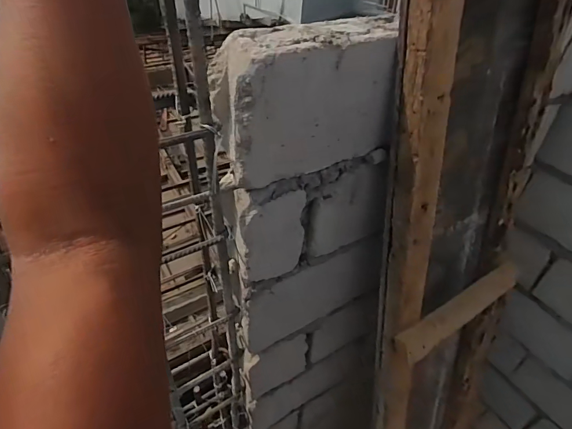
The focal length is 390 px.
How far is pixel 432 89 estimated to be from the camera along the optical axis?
566 mm

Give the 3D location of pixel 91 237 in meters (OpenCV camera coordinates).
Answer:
(-0.111, 0.013, 0.221)

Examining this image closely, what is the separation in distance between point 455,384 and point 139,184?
117.6 centimetres

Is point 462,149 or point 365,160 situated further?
point 462,149

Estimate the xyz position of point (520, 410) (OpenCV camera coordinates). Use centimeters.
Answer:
(81.7, 68.3, 134.3)

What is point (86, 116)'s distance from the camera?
0.22 meters

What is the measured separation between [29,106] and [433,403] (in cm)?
130.2

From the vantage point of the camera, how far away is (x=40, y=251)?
212mm

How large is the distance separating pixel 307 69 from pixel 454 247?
1.875ft

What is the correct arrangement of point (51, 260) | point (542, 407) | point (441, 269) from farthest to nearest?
point (542, 407), point (441, 269), point (51, 260)

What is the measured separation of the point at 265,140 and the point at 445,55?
28.2 cm

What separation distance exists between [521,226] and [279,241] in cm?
96.2

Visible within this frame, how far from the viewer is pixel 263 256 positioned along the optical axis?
2.214 ft

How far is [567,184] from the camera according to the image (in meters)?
1.05

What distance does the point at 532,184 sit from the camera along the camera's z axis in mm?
1161

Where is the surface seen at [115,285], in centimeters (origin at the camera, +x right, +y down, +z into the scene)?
(-9.4, 3.9, 21.2)

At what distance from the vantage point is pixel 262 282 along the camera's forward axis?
0.72m

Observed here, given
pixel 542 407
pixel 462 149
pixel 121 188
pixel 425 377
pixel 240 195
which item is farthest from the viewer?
pixel 542 407

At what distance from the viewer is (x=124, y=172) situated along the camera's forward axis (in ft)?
0.79

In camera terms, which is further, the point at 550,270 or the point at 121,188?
the point at 550,270

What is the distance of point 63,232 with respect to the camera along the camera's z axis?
0.22 metres

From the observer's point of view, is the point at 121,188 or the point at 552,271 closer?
the point at 121,188
